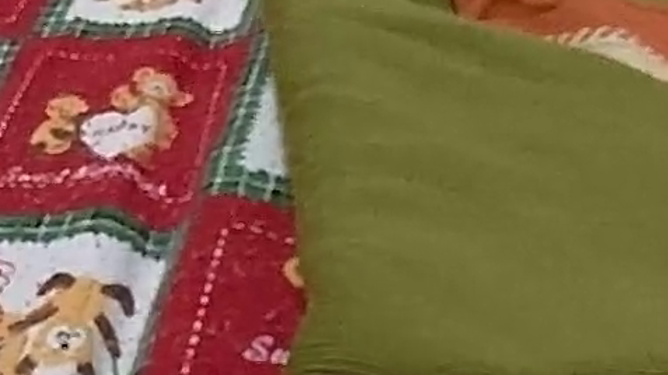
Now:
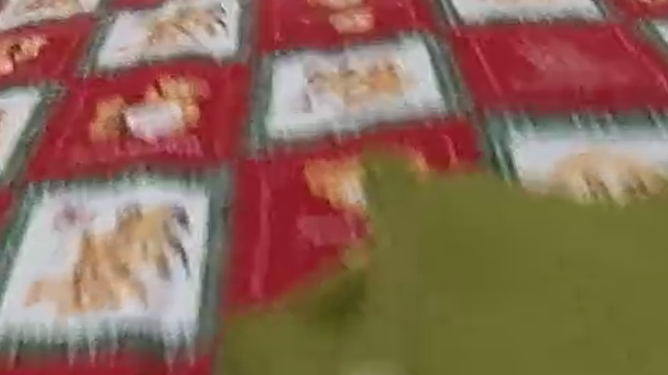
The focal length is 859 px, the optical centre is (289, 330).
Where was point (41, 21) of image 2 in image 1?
out of view
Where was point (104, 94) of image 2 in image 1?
out of view
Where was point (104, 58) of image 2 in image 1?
out of view
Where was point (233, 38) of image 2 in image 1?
out of view
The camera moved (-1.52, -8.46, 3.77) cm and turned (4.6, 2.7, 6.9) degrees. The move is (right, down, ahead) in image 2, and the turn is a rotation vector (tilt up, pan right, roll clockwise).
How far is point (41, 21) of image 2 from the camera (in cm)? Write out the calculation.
Same point in image 1: out of view, so can't triangulate
Depth by eye ≈ 47.9 cm
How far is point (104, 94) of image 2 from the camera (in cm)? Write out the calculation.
Same point in image 1: out of view, so can't triangulate
Depth by eye ≈ 38.6 cm
